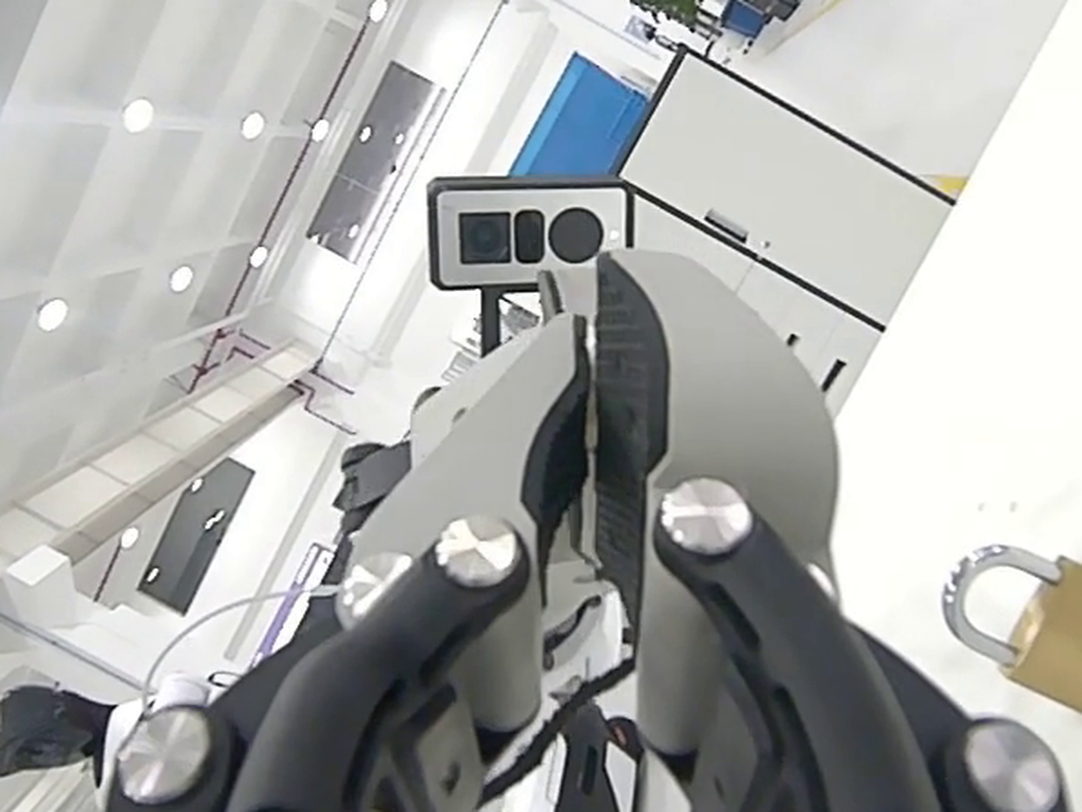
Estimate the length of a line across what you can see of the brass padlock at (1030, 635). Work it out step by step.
Real size ≈ 4.4 cm
Opposite edges: (1009, 681), (1066, 559)
Size in the image = √((1066 − 1009)² + (681 − 559)²) = 135 px
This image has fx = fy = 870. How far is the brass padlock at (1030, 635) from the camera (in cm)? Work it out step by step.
Distance = focal length × real size ÷ size in the image = 870 × 4.4 ÷ 135 = 28.4 cm
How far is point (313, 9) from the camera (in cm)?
600.9
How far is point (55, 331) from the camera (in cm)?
495.0
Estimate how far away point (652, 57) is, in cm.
629.1
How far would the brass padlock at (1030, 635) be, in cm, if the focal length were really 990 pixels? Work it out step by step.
Distance = focal length × real size ÷ size in the image = 990 × 4.4 ÷ 135 = 32.3 cm
